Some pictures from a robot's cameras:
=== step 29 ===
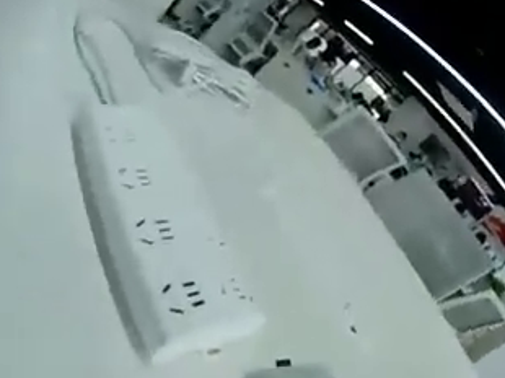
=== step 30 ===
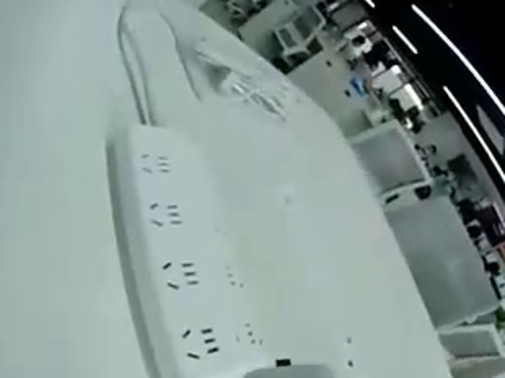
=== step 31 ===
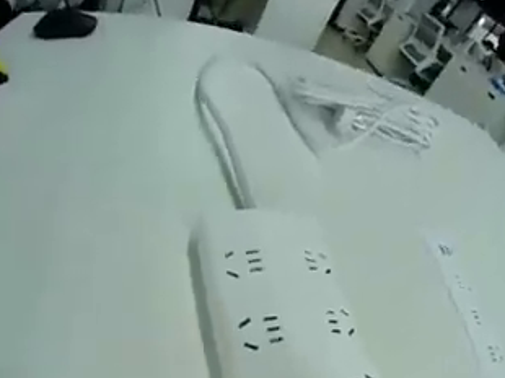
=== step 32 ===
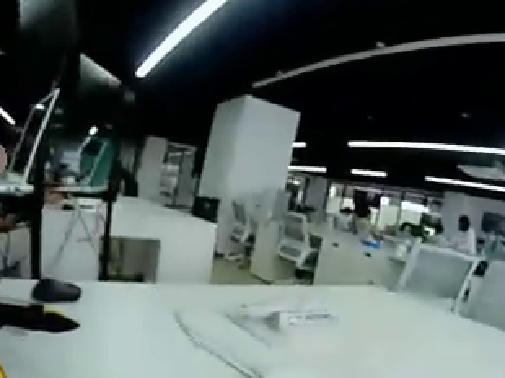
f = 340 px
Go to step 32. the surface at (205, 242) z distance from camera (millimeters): 2294
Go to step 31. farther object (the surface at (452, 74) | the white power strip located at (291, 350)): surface at (452, 74)
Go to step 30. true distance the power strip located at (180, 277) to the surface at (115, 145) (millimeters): 124
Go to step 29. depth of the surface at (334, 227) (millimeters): 548
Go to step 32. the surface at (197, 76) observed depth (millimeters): 4896
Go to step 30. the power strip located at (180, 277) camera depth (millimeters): 208
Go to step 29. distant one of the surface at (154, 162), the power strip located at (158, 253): surface at (154, 162)
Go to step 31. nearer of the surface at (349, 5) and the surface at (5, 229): surface at (5, 229)
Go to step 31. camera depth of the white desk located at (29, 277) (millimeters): 178
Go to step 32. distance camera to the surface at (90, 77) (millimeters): 1563
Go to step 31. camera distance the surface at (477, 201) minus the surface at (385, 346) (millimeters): 241
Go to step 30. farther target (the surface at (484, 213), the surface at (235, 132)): surface at (484, 213)
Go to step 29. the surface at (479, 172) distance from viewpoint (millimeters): 3510
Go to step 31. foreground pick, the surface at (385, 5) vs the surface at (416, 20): surface at (416, 20)
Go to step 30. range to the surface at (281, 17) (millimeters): 3350
